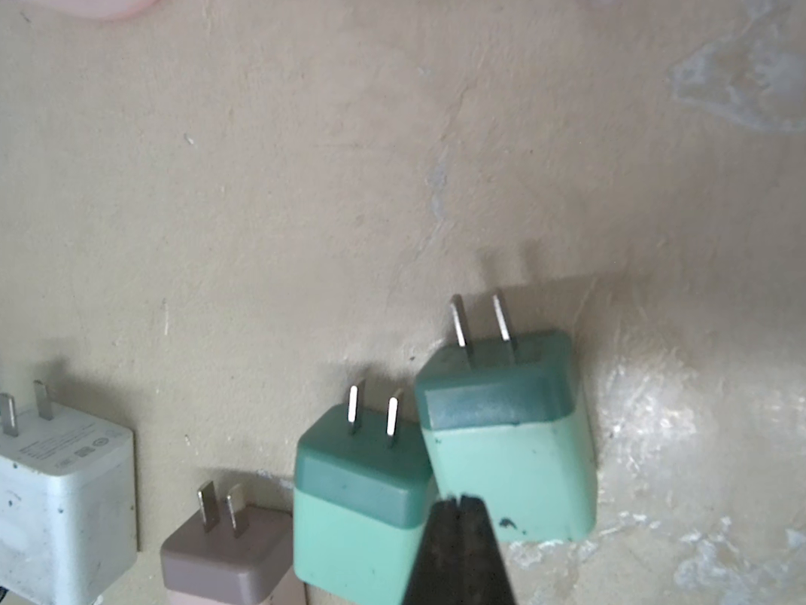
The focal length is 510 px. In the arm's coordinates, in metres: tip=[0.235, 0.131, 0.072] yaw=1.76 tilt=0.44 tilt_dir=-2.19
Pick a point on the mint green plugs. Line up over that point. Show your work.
Mint green plugs: pixel (512, 457)
Spot straight below the gripper: (498, 453)
Offset right in the image ~ 0.003 m
Offset up in the image ~ -0.001 m
Image right, in the arm's axes = (cos(yaw), sin(yaw)) = (cos(1.76), sin(1.76)) = (-0.188, 0.982)
Image up, in the arm's axes = (-sin(yaw), cos(yaw)) = (-0.982, -0.188)
Move = offset right * image right + offset up * image up = 0.003 * (-0.188, 0.982) + (-0.001) * (-0.982, -0.188) = (0.000, 0.003) m
New position = tip + move = (0.235, 0.131) + (0.000, 0.003) = (0.235, 0.134) m
Length of the move = sqrt(0.000**2 + 0.003**2) = 0.003 m
Lined up to begin with (within 0.02 m)? 0.003 < 0.02, so yes
